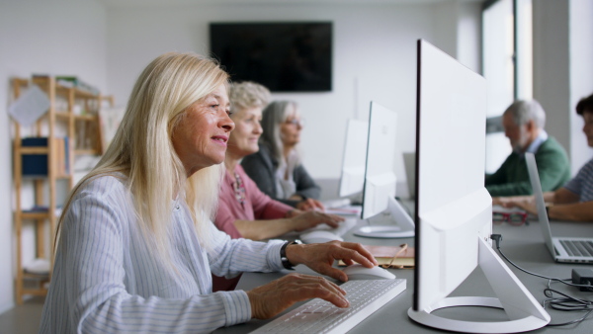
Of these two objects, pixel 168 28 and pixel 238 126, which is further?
pixel 168 28

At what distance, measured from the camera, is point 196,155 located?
1.18m

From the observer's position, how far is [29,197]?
12.9 ft

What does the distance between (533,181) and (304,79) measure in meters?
4.39

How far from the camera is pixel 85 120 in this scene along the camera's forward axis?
4672 millimetres

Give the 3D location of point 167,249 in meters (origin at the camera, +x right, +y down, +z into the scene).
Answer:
(-0.26, 0.17, 1.07)

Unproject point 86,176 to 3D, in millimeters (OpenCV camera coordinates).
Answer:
(-405, 18, 1006)

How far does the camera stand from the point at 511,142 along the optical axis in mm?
3609

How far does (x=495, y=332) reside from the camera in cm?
83

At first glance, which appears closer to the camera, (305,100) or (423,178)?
(423,178)

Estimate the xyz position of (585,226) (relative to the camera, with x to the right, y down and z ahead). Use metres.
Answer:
(1.19, 0.25, 2.14)

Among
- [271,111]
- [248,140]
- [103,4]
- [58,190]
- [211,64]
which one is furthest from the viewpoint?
[103,4]

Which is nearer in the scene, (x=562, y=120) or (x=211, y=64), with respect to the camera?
(x=211, y=64)

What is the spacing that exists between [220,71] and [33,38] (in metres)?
3.38

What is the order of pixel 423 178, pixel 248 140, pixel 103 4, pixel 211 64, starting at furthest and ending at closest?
1. pixel 103 4
2. pixel 248 140
3. pixel 211 64
4. pixel 423 178

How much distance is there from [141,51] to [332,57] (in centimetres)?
214

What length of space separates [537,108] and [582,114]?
780mm

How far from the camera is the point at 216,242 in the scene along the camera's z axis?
4.61ft

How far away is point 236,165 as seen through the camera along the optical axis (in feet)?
7.57

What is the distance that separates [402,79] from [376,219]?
3.74 metres

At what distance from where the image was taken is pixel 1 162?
3.53 metres

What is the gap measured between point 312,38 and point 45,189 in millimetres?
3142

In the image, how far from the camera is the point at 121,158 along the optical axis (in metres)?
1.10
